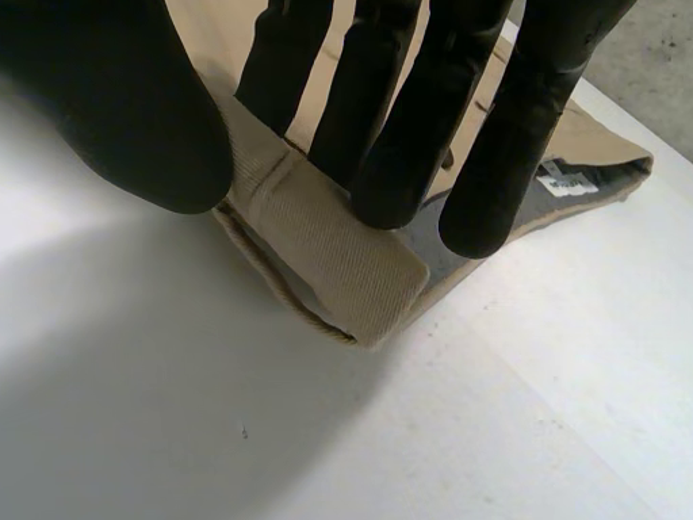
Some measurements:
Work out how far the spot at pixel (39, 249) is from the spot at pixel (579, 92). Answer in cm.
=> Approximately 61.4 centimeters.
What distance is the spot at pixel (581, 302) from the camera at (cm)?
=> Approximately 24.4 centimeters.
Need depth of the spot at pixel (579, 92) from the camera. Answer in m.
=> Approximately 0.611 meters.
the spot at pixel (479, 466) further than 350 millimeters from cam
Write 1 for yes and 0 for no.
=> 0
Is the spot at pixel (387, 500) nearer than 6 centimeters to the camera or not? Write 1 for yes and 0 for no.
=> 0
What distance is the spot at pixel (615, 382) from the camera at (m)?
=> Approximately 0.219 meters.
